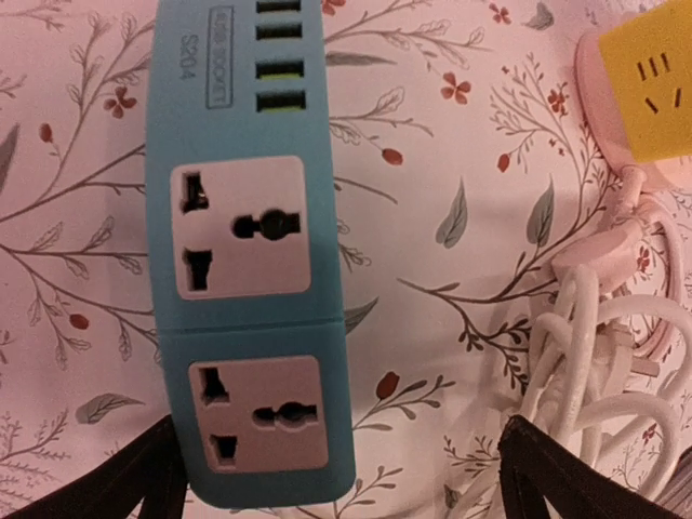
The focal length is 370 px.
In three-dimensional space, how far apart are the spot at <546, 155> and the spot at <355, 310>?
~10.9cm
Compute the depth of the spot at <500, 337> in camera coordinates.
~14.1cm
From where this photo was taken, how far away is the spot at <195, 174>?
~8.5cm
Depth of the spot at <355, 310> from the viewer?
~12.8cm
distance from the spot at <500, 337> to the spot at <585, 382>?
~5.4cm
